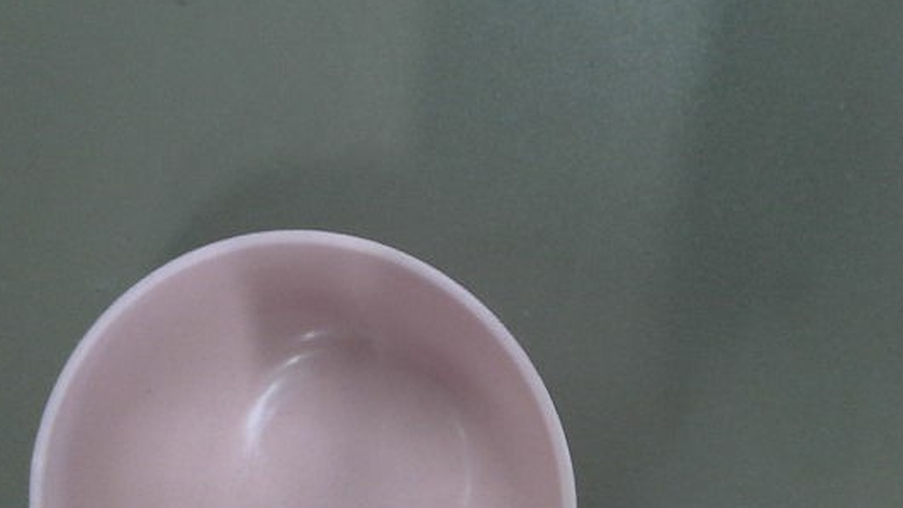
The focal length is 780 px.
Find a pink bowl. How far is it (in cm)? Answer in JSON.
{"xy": [306, 495], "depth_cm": 24.3}
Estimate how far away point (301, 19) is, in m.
0.243
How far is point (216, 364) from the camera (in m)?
0.230
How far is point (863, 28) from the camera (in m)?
0.225
